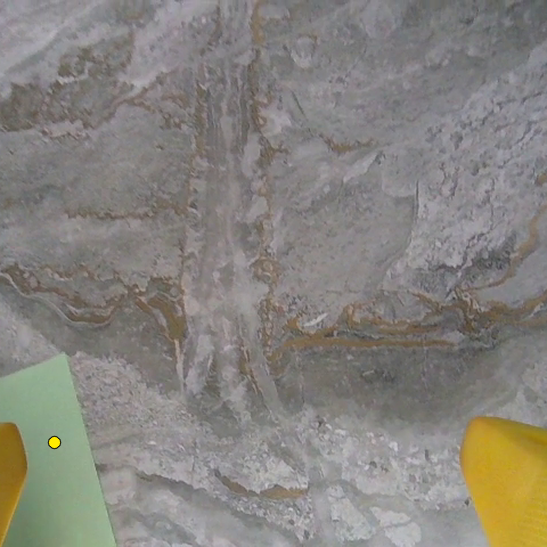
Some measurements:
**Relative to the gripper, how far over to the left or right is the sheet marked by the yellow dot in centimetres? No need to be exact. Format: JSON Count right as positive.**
{"right_cm": -9}

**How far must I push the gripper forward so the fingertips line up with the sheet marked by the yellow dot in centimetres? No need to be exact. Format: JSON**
{"estimate_cm": 10}

